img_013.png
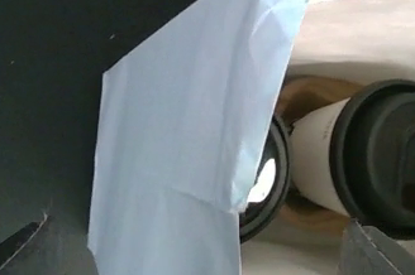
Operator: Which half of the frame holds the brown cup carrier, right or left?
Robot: right
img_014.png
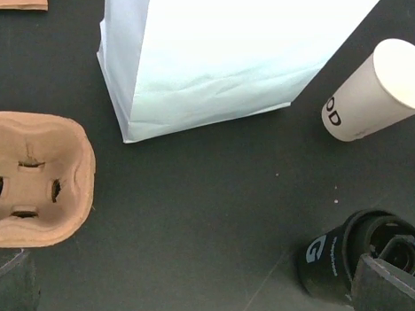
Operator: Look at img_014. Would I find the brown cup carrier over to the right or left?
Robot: left
